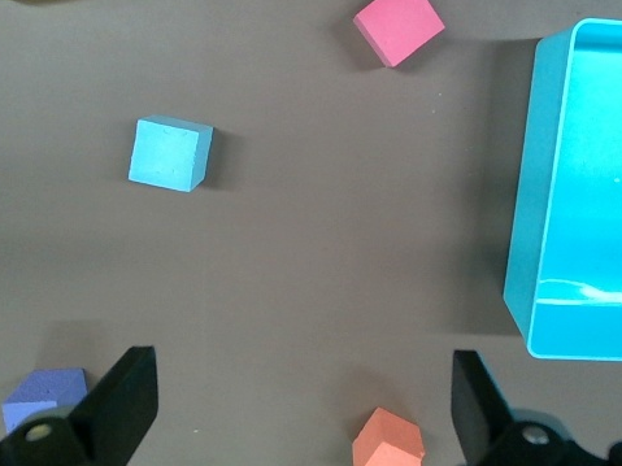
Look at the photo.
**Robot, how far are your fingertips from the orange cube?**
447 mm.

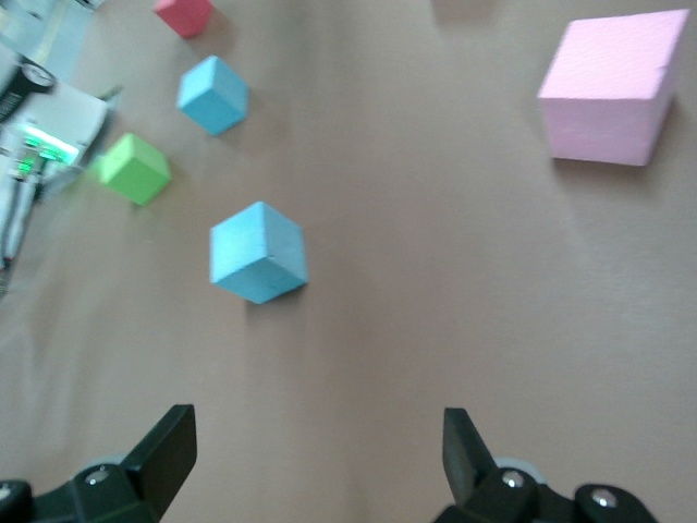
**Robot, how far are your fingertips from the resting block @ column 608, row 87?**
239 mm.

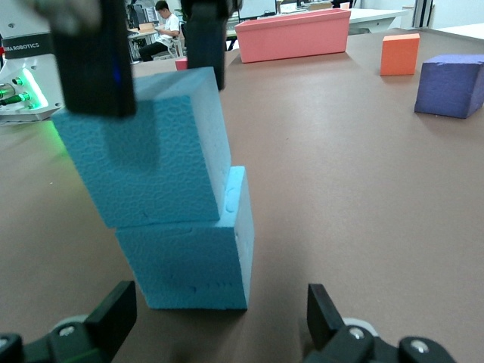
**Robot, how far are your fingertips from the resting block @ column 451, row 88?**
356 mm.

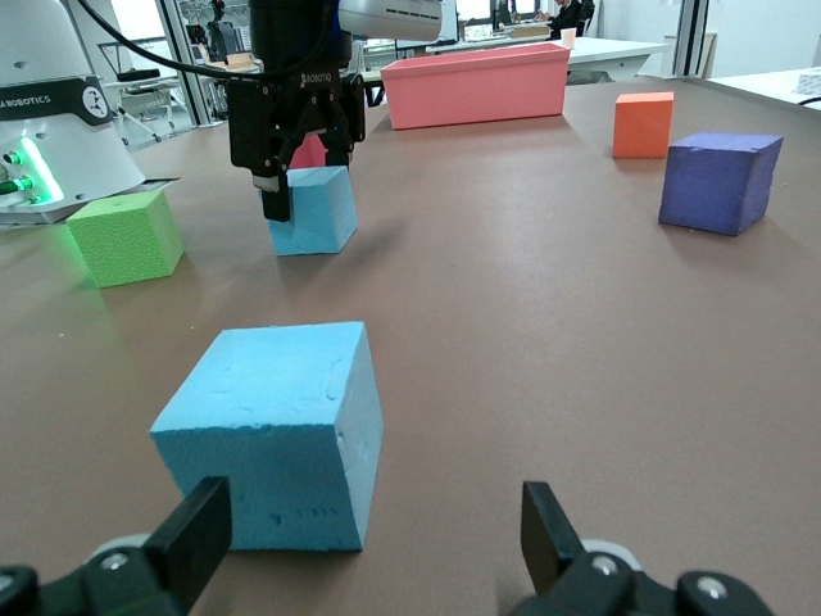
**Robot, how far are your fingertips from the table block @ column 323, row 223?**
291 mm.

